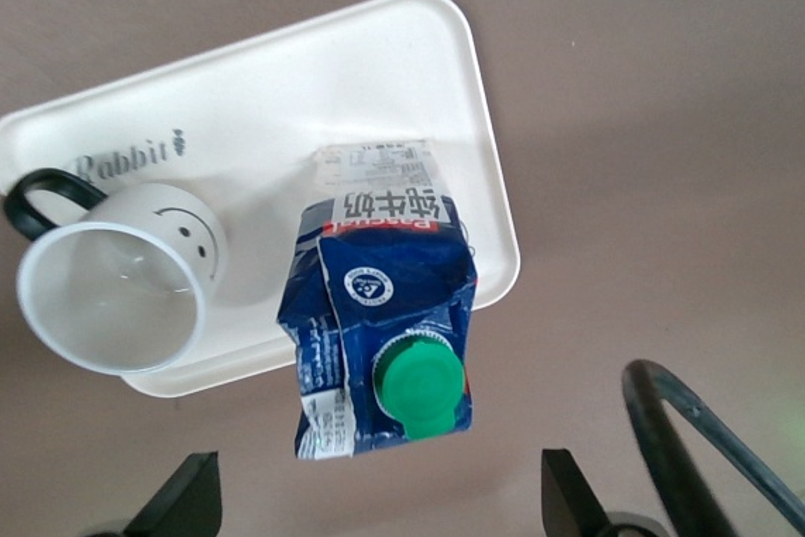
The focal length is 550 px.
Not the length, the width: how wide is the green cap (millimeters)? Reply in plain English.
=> The green cap: about 29 millimetres.
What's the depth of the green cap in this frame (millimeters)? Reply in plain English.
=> Around 180 millimetres.
